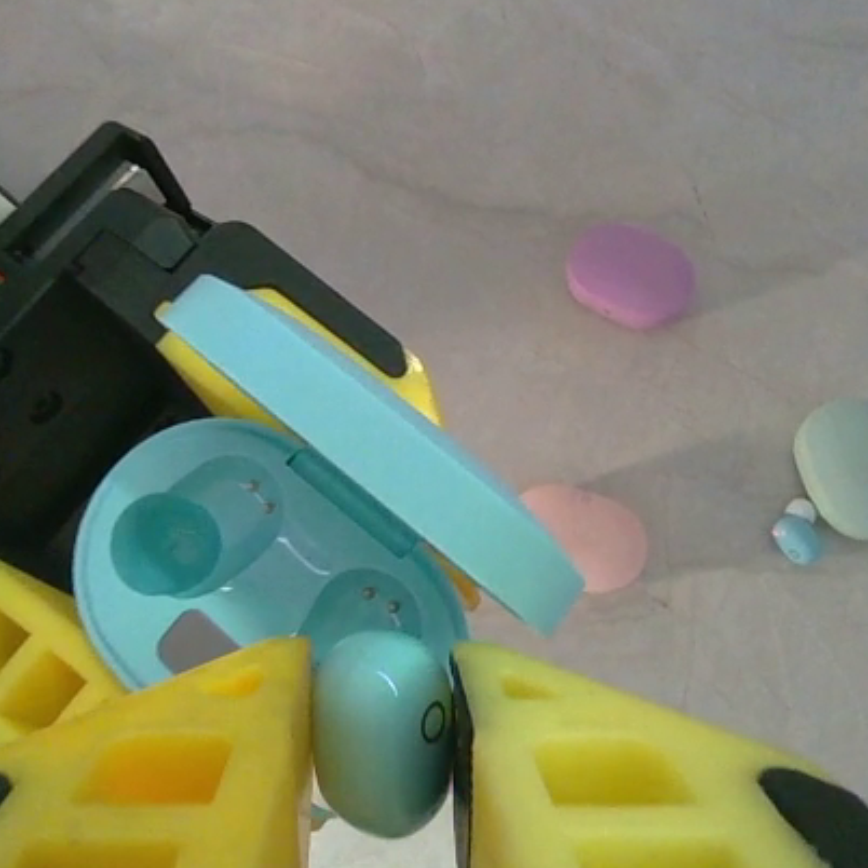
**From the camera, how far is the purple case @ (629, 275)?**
About 391 mm.

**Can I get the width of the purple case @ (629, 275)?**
Probably around 61 mm.

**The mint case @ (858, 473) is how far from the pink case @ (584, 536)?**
They're about 115 mm apart.

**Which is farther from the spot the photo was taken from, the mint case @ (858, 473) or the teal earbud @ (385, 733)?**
The mint case is more distant.

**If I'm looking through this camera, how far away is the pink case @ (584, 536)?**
Its depth is about 358 mm.

